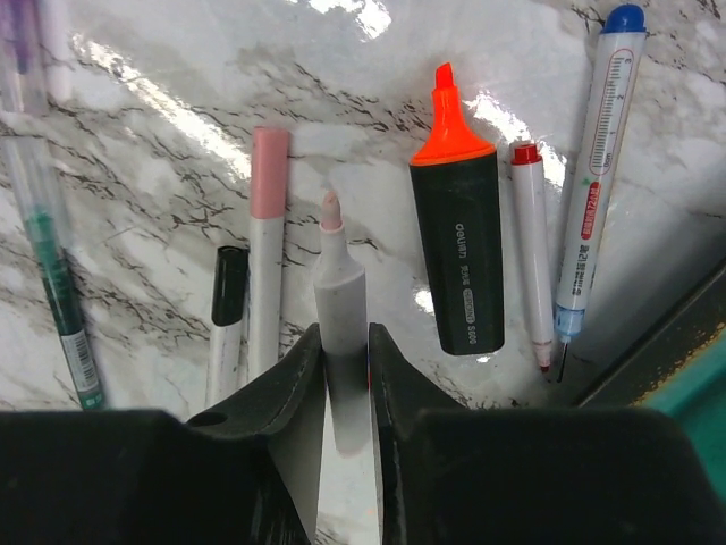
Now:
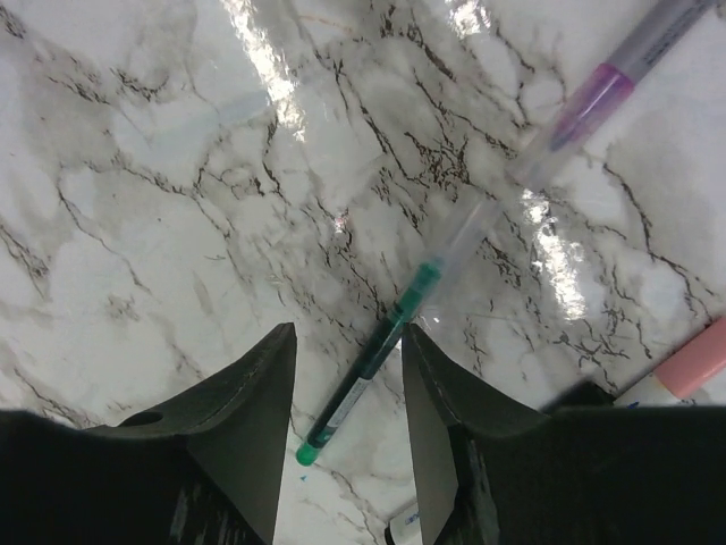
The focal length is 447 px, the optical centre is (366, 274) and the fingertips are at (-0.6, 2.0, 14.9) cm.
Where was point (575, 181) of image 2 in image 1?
[74, 86]
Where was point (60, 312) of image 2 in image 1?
out of view
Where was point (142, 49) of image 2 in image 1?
out of view
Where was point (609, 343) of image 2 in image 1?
[209, 204]
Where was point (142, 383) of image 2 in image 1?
out of view
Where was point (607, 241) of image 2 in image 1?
[132, 120]
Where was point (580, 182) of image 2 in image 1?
[76, 86]
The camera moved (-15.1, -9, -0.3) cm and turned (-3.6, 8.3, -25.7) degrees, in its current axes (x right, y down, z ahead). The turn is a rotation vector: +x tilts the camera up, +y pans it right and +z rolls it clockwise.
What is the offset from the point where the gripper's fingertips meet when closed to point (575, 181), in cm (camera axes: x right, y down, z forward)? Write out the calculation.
Match in image 1: (74, 86)
Lens distortion: small
Without the rotation = (74, 86) rotated by (3.6, -8.3, 25.7) degrees = (98, -109)
Shift in x = 98 - 575 = -477 px
Pixels from centre = 98 - 366 = -268 px
Depth = (focal length * move right - pixels from centre * move ahead) / shift = (447 * (-15.1) - (-268) * (-0.3)) / (-477) = (-6749.7 - 80.4) / (-477) = -6830.1 / (-477) = 14.3 cm
Right of the camera = (x - centre x) * depth / focal length = (575 - 366) * 14.3 / 447 = 6.7 cm
Down from the camera = (y - centre y) * depth / focal length = (181 - 274) * 14.3 / 447 = -3.0 cm
Offset = (right, down, depth) - fingertips = (6.7, -3.0, 14.3) - (-0.6, 2.0, 14.9) = (7.3, -5.0, -0.6) cm
Between the fingers? no
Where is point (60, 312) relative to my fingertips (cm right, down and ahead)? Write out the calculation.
Match in image 1: out of view, so can't triangulate
Depth: about 20.2 cm
Right of the camera: about -14.0 cm
Down from the camera: about 1.7 cm
Offset = (right, down, depth) - fingertips = (-14.0, 1.7, 20.2) - (-0.6, 2.0, 14.9) = (-13.4, -0.3, 5.3) cm
Between the fingers? no
